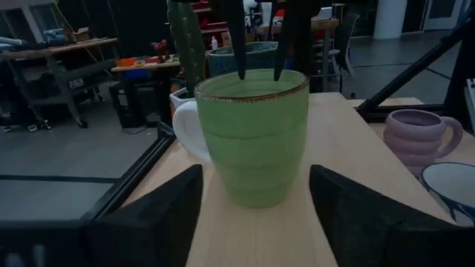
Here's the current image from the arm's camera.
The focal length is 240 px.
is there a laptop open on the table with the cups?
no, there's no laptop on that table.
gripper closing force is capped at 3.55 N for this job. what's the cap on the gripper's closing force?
3.55 N
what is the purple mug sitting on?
the purple mug is on the light wooden table.
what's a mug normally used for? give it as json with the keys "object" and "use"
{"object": "mug", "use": "holding drinks like coffee or tea"}
the green mug @ 252,137 how wide
I need it in cm. A rough figure will do.
about 8 cm
